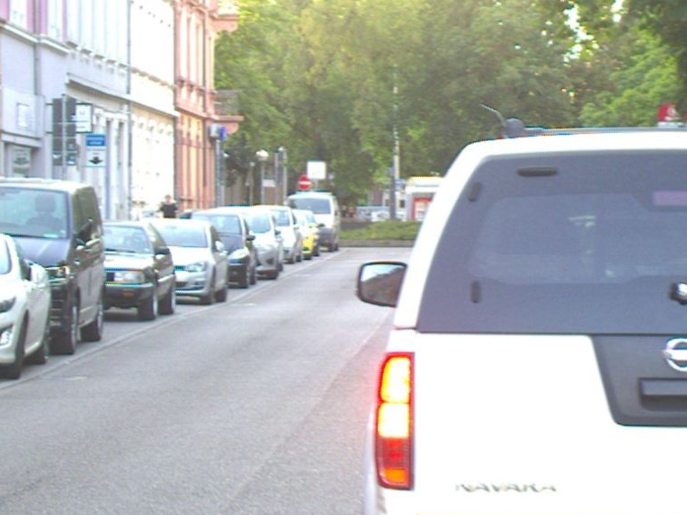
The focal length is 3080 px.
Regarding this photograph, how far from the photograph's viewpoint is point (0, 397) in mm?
25479

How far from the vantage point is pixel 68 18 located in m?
66.3

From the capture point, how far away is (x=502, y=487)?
27.8 ft

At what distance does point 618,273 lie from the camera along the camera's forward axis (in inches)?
364

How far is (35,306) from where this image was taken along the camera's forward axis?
2931cm

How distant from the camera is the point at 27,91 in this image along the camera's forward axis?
200ft

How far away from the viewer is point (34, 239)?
100 ft

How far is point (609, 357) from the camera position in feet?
27.7

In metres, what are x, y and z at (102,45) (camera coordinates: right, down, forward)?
(-5.66, -4.96, 72.37)

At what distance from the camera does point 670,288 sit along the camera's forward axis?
32.0ft
